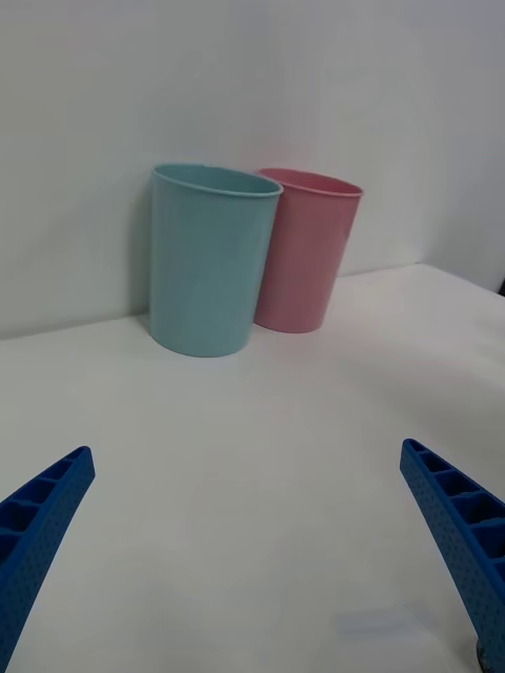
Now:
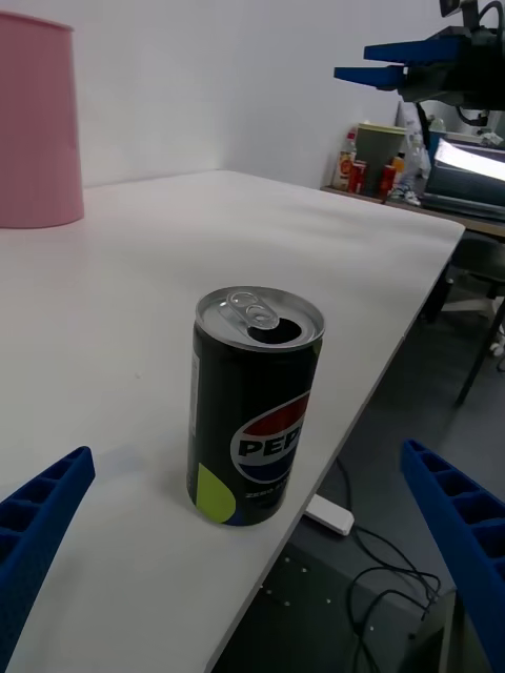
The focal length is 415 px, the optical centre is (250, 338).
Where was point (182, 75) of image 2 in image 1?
[413, 189]
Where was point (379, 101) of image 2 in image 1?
out of view
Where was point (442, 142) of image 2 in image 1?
out of view
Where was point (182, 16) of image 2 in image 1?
[428, 144]
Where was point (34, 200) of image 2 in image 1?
[298, 313]
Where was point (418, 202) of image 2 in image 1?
out of view
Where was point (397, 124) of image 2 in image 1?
out of view
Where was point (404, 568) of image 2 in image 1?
out of view
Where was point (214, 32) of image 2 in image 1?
[450, 152]
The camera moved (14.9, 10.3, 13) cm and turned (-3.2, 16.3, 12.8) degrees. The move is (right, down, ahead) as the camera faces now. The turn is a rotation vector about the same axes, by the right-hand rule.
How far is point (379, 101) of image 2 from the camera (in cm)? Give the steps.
Match in image 1: out of view, so can't triangulate
Estimated depth ≈ 183.3 cm
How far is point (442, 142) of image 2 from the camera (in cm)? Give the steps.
Match in image 1: out of view, so can't triangulate
Estimated depth ≈ 174.9 cm
